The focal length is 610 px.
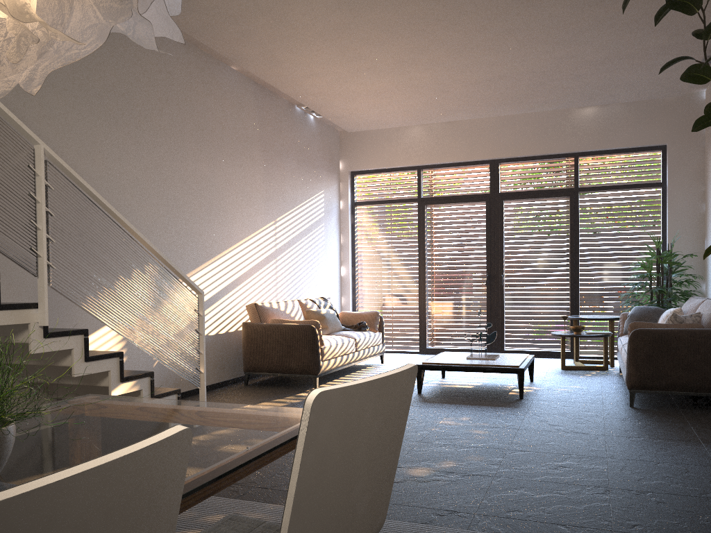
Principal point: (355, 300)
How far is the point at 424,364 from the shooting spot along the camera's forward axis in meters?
6.10

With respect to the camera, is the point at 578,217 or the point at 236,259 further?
the point at 578,217

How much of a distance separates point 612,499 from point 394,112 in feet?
20.9

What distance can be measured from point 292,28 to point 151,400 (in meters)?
4.46

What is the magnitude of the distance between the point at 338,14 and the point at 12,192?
10.7 feet

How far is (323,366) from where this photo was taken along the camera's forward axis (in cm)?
652

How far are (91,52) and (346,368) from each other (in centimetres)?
676

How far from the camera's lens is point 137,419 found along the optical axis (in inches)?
70.6

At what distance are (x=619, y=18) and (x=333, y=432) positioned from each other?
5.63 m

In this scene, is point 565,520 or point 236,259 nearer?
point 565,520

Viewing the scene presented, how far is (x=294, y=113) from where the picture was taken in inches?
328

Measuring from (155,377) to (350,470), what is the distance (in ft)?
15.9

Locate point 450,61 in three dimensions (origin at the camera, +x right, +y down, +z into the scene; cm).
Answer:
(100, -250, 644)

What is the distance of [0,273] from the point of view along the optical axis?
165 inches

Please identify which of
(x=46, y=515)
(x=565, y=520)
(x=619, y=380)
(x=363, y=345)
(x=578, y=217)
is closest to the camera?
(x=46, y=515)

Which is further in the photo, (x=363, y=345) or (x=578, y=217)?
(x=578, y=217)

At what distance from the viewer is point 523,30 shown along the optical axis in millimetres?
5681

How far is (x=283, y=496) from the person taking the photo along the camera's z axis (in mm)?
3199

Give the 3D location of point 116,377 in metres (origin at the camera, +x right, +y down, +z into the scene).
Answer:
(-1.54, 0.50, 3.97)

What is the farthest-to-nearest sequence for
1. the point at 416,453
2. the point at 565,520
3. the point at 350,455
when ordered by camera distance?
the point at 416,453 → the point at 565,520 → the point at 350,455

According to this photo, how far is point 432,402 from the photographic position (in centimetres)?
565

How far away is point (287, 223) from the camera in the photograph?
26.7ft

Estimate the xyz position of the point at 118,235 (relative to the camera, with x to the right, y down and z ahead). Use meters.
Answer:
(-1.51, -0.41, 3.92)
